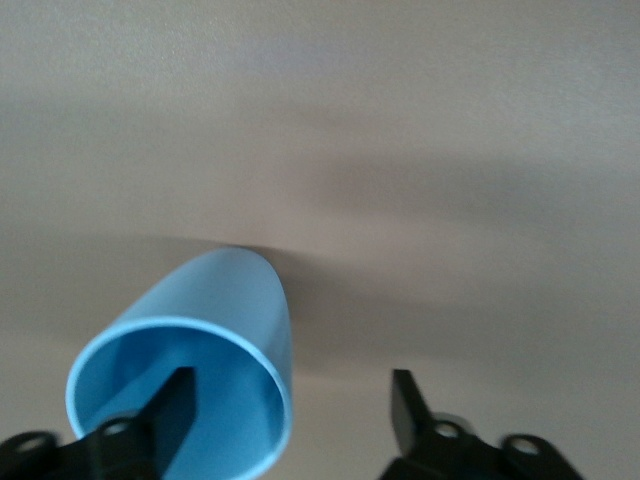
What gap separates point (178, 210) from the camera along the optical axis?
21.8 cm

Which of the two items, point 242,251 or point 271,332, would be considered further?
point 242,251

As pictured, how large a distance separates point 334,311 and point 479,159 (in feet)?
0.395

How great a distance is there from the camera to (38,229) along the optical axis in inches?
8.71

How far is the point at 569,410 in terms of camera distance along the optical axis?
0.260m

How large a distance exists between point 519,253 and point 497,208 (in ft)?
0.104

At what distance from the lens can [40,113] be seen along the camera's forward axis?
20.2cm

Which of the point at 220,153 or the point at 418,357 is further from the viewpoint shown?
the point at 418,357

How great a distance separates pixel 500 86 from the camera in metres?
0.198

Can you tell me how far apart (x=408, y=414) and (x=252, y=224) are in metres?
0.136

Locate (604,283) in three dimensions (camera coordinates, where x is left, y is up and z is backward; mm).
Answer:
(-170, -25, -231)

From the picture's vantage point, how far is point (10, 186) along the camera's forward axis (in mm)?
214

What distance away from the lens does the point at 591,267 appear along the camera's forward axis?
0.749 ft

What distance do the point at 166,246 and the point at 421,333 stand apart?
163 mm

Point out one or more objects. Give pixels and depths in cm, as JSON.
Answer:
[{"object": "brown worktop", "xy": [450, 149], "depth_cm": 20.7}]

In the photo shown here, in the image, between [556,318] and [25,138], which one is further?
[556,318]

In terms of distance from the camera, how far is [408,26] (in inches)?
7.45

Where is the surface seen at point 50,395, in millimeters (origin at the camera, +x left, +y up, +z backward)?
(182, -103, -257)
